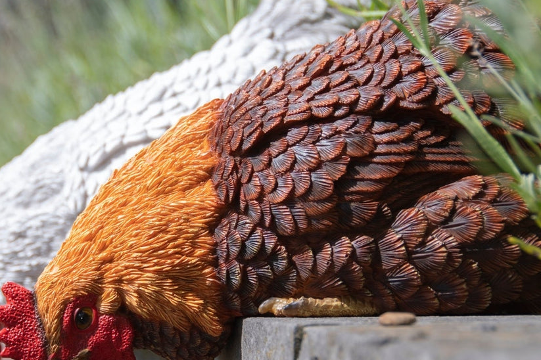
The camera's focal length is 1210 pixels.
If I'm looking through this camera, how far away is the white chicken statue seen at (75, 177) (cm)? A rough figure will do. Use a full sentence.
Measured from the camera, the white chicken statue seen at (75, 177) is 70 centimetres away.
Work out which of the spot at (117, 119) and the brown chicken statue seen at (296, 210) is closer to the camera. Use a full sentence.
Depth-wise, of the spot at (117, 119) and the brown chicken statue seen at (296, 210), the nearer is the brown chicken statue seen at (296, 210).
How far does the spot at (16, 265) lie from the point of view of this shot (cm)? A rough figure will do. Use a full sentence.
From the lens, the spot at (16, 265) is about 71 centimetres away.
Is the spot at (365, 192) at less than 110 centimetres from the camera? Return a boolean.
True
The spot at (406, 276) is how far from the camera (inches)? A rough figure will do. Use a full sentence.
The distance from the camera to the spot at (406, 276) is 22 inches.
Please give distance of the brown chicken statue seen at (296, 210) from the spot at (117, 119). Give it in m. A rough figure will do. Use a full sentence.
The real-world distance between the brown chicken statue seen at (296, 210) and the spot at (117, 119) is approximately 0.16 metres.
